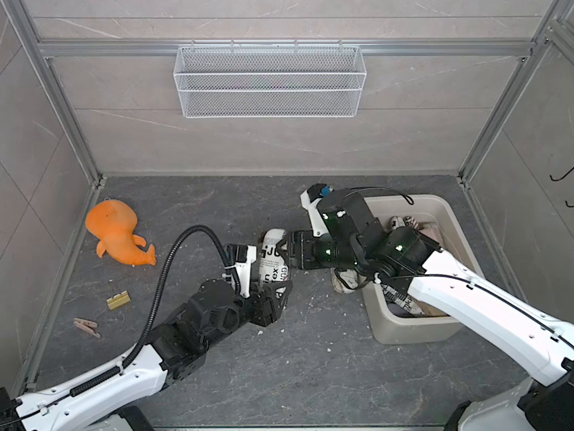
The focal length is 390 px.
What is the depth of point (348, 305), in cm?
95.0
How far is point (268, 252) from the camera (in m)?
0.757
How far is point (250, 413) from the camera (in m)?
0.800
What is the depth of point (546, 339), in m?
0.431
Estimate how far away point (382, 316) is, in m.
0.759
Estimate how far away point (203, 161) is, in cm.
124.4
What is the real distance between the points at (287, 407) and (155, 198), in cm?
68.8
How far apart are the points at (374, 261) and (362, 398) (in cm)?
43.6
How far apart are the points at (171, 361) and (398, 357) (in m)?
0.549
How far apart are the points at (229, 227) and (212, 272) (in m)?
0.149
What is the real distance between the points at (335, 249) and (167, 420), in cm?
51.1
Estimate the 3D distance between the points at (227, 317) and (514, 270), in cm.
87.5
